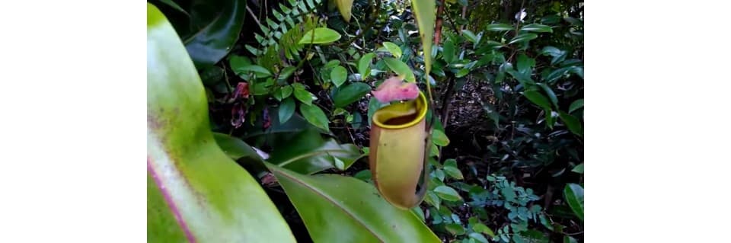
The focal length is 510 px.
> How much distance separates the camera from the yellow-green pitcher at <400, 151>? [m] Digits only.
0.596
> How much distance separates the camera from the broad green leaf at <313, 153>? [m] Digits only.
0.952
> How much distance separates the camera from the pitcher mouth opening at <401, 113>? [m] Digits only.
0.665
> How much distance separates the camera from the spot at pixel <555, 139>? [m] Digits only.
1.175
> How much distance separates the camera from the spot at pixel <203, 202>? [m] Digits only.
0.519
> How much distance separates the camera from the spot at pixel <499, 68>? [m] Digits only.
1.072
